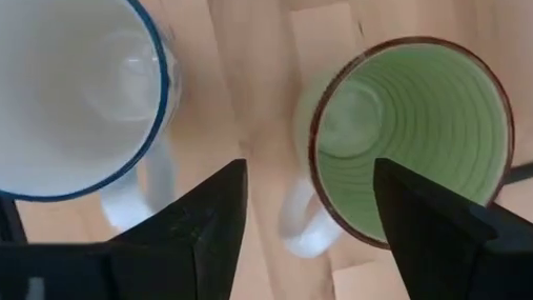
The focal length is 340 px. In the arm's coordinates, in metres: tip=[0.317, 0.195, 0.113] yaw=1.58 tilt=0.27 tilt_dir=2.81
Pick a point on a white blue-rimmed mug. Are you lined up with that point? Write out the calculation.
White blue-rimmed mug: at (49, 68)
Where the gripper would land: (305, 158)
Error right in the image ≈ -0.122 m
Error up in the image ≈ 0.035 m
Image right, in the arm's axes = (cos(yaw), sin(yaw)) = (cos(1.58), sin(1.58)) = (-0.009, 1.000)
Image up, in the arm's axes = (-sin(yaw), cos(yaw)) = (-1.000, -0.009)
Move = error right × image right + error up × image up = -0.122 × (-0.009, 1.000) + 0.035 × (-1.000, -0.009) = (-0.034, -0.122) m
Goal = tip + move = (0.317, 0.195) + (-0.034, -0.122) = (0.283, 0.073) m
Distance to move = √((-0.034)² + (-0.122)²) = 0.127 m
Lined up (within 0.02 m)? 0.127 ≥ 0.02, so no
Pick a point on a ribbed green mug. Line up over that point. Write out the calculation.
Ribbed green mug: at (411, 137)
Where the gripper would land: (305, 158)
Error right in the image ≈ 0.074 m
Error up in the image ≈ -0.005 m, ignoring height (the point only appears above the landing spot because of the viewpoint)
Image right, in the arm's axes = (cos(yaw), sin(yaw)) = (cos(1.58), sin(1.58)) = (-0.009, 1.000)
Image up, in the arm's axes = (-sin(yaw), cos(yaw)) = (-1.000, -0.009)
Move = error right × image right + error up × image up = 0.074 × (-0.009, 1.000) + (-0.005) × (-1.000, -0.009) = (0.004, 0.074) m
Goal = tip + move = (0.317, 0.195) + (0.004, 0.074) = (0.321, 0.269) m
Distance to move = √(0.004² + 0.074²) = 0.074 m
Lined up already (within 0.02 m)? 0.074 ≥ 0.02, so no
